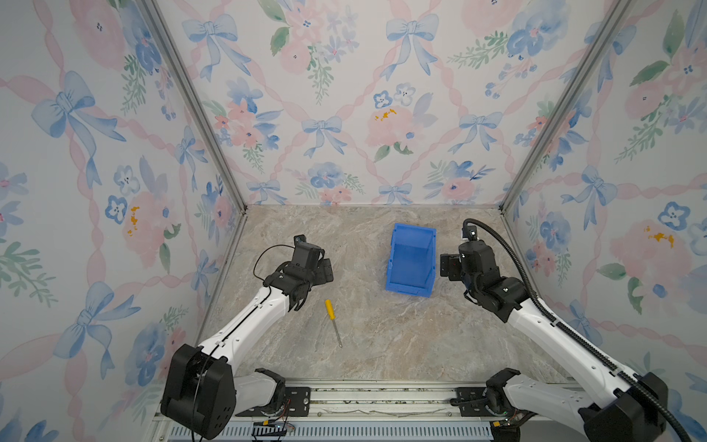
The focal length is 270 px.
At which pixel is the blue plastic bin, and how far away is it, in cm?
(413, 253), 106.4 cm
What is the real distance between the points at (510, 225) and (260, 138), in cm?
109.7
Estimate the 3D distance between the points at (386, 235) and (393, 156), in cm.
31.2
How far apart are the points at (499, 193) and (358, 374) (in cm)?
95.6
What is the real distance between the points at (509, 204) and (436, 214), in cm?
33.1
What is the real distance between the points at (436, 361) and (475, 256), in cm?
41.3
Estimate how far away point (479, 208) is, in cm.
122.0
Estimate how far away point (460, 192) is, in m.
1.21
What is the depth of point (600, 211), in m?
0.77
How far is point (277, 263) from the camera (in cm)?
104.0
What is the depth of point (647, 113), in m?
0.65
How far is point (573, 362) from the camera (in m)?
0.45
